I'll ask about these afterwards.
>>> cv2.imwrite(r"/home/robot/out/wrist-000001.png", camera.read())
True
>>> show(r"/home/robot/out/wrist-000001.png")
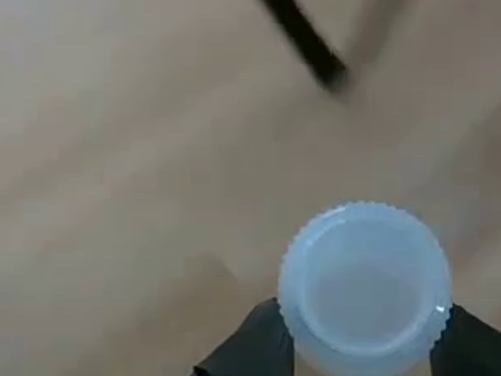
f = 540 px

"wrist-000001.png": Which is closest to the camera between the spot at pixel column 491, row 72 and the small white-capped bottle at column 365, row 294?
small white-capped bottle at column 365, row 294

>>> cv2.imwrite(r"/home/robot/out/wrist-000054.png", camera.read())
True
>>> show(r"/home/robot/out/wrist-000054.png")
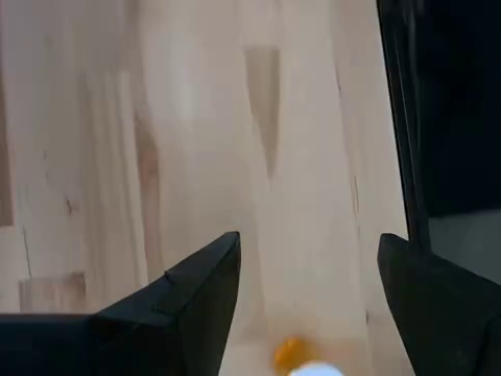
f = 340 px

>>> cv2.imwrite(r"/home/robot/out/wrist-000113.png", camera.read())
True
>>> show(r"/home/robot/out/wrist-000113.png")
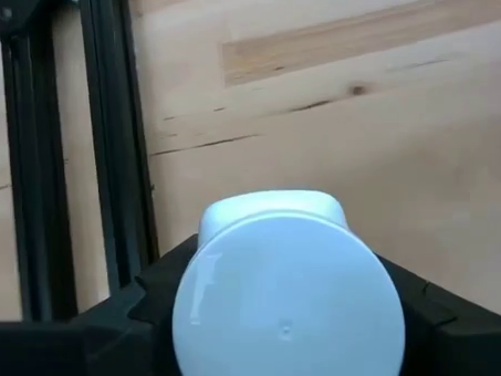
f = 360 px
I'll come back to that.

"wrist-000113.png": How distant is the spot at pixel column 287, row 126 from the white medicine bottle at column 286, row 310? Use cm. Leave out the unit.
13.3

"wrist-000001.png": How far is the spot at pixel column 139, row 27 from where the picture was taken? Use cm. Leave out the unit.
20.7

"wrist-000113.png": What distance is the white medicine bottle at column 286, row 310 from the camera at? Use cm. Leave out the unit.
6.0

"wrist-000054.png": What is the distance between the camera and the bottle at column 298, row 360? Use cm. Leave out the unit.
27.5

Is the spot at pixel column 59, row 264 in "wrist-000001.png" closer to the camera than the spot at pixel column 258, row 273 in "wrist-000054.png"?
yes

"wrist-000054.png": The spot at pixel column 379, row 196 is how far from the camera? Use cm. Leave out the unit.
30.8

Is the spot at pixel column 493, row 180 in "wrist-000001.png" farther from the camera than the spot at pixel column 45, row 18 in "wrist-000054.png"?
no

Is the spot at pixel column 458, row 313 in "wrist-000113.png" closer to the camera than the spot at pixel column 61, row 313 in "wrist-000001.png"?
yes

